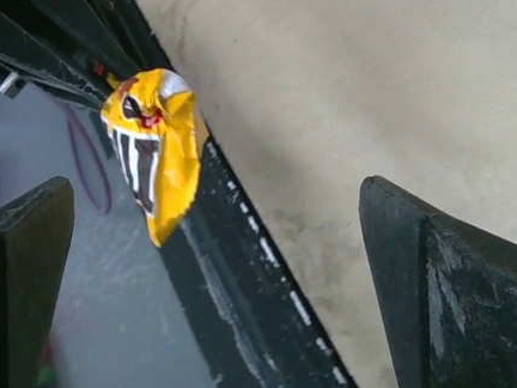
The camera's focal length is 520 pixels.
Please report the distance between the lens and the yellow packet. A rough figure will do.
approx. 0.17 m
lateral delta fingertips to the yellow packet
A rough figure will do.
0.02 m to the left
